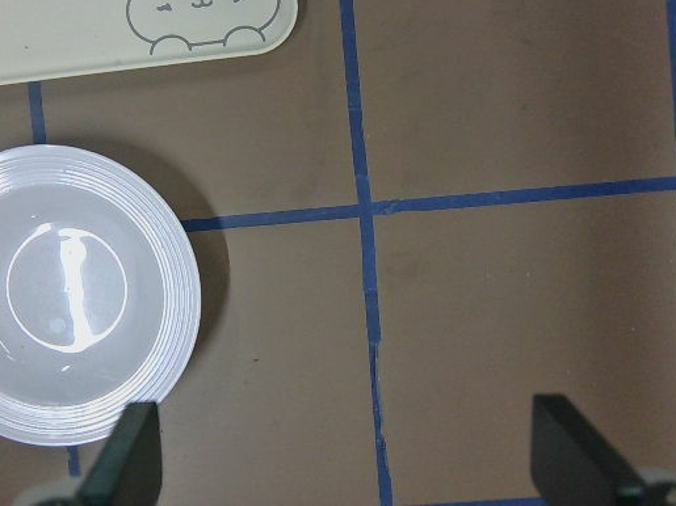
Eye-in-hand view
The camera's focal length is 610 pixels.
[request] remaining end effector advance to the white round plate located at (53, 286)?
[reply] 31.4 centimetres forward.
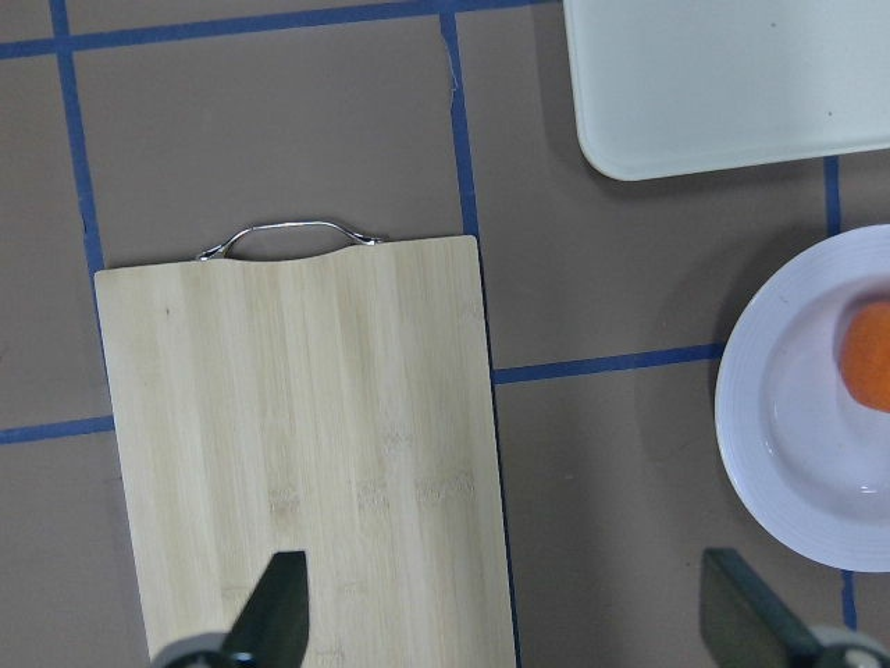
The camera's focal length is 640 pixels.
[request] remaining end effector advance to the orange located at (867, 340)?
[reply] 25.3 centimetres forward.
